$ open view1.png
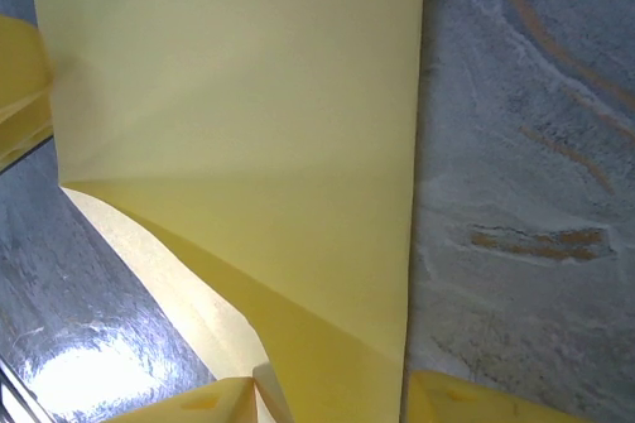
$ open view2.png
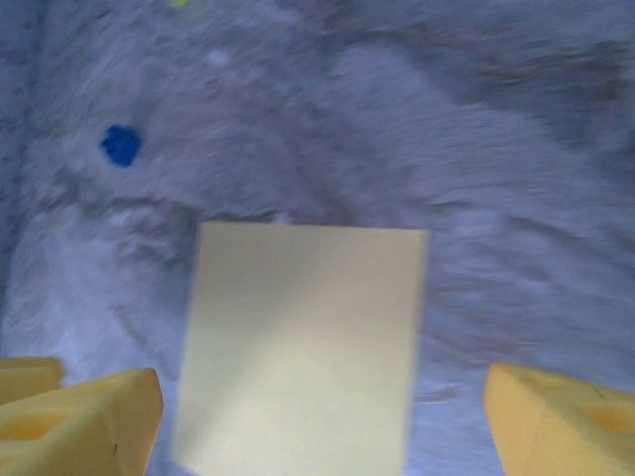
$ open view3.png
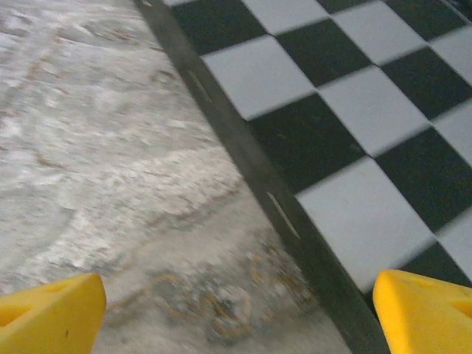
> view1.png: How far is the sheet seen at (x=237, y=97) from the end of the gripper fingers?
Close to 6.7 cm.
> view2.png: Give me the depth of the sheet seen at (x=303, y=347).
Roughly 25.4 cm.
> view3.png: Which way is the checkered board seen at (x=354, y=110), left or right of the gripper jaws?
It's right for the checkered board seen at (x=354, y=110).
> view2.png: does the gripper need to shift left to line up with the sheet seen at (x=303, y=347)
Yes
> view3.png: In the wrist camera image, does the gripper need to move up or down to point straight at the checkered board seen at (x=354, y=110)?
Direction: up.
